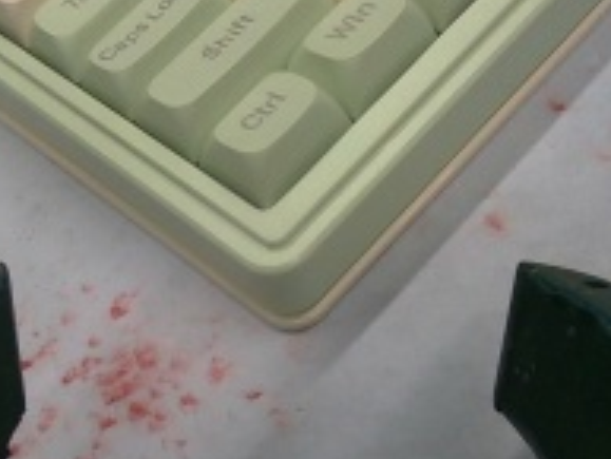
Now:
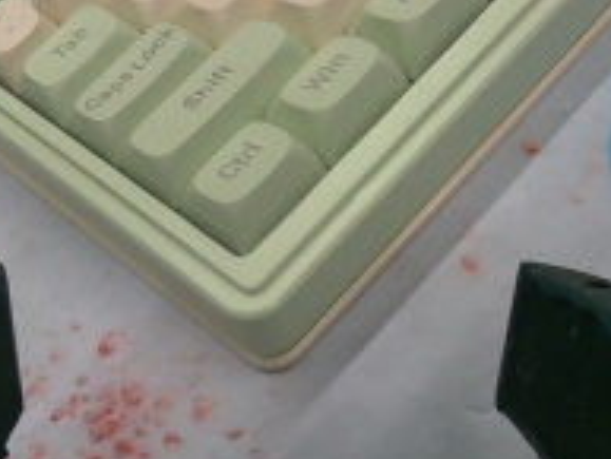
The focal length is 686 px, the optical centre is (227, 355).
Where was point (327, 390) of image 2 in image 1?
[349, 350]
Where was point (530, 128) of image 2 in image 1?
[557, 84]
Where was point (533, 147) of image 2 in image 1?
[560, 104]
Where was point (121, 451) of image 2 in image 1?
[136, 412]
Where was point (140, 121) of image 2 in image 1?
[158, 72]
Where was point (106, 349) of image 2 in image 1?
[118, 311]
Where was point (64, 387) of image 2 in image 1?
[76, 349]
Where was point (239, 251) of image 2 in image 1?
[260, 204]
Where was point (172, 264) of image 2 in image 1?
[191, 218]
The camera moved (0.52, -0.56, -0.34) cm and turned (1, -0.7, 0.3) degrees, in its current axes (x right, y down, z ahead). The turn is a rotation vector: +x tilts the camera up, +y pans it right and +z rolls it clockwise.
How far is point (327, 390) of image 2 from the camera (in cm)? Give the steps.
Match in image 1: (349, 350)
Lens distortion: small
Corrected for the turn = (349, 350) rotated by (-1, 0.7, -0.3) degrees = (358, 361)
Disparity in x = 358 − 327 = 31 px
Pixels from centre = 358 − 227 = 131 px
Depth = (focal length × move right − pixels from centre × move ahead) ÷ disparity = (686 × 0.52 − 131 × (-0.34)) ÷ 31 = (356.72 − (-44.54)) ÷ 31 = 401.26 ÷ 31 = 12.9 cm
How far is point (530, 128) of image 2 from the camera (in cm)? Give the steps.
Match in image 1: (557, 84)
Lens distortion: small
Corrected for the turn = (557, 84) rotated by (-1, 0.7, -0.3) degrees = (564, 94)
Disparity in x = 564 − 530 = 34 px
Pixels from centre = 564 − 227 = 337 px
Depth = (focal length × move right − pixels from centre × move ahead) ÷ disparity = (686 × 0.52 − 337 × (-0.34)) ÷ 34 = (356.72 − (-114.58)) ÷ 34 = 471.3 ÷ 34 = 13.9 cm
